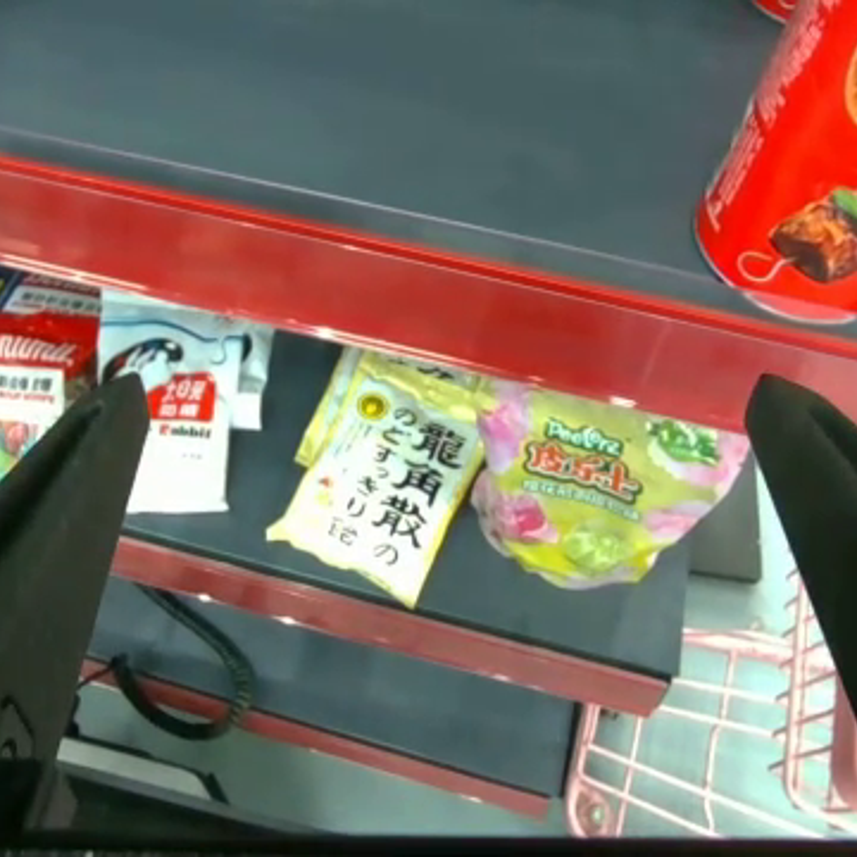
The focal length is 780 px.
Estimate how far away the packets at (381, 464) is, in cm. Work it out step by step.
True size: about 14.4 cm
Endpoints: (307, 431), (463, 501)
Size in pixels = sqrt((463 - 307)^2 + (501 - 431)^2) = 171 px
Depth = focal length * true size / size in pixels = 780 * 14.4 / 171 = 65.7 cm
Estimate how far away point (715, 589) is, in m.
1.092
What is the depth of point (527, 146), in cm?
26.7
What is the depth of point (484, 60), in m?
0.292
